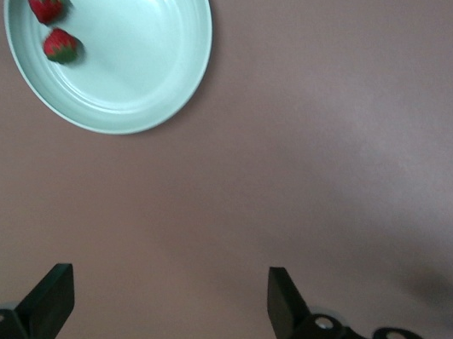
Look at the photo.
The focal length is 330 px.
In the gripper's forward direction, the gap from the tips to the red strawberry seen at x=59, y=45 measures 16 cm.
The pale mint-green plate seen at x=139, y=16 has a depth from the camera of 32 cm.
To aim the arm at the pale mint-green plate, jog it 4 cm left and 19 cm up.
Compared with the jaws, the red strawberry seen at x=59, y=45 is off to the left.
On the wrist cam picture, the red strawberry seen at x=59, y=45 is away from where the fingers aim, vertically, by 16 cm up.
